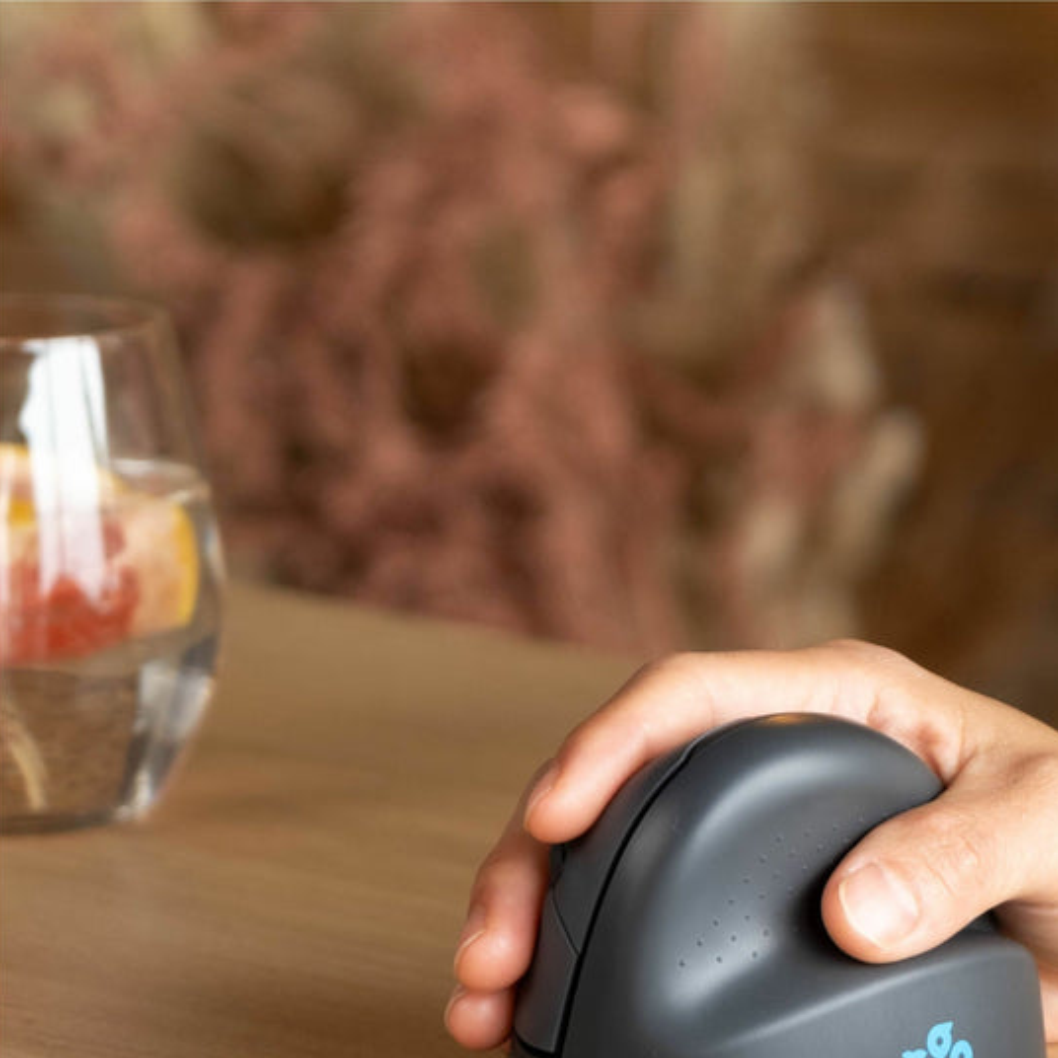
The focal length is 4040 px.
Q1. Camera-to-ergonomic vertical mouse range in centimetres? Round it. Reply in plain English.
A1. Measured from the camera, the ergonomic vertical mouse is 71 cm away.

